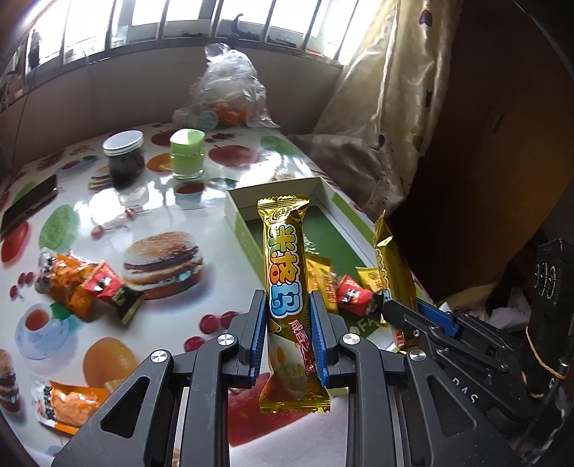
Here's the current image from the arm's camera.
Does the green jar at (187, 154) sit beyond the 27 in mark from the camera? No
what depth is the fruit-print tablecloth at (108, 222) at 8.5 in
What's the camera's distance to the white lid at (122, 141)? 9.5 in
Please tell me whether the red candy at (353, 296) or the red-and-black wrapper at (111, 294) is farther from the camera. The red candy
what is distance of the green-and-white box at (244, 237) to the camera 8.9 in
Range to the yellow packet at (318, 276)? 7.5 in
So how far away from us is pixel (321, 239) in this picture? 11.1 in
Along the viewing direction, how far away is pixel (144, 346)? 5.9 in
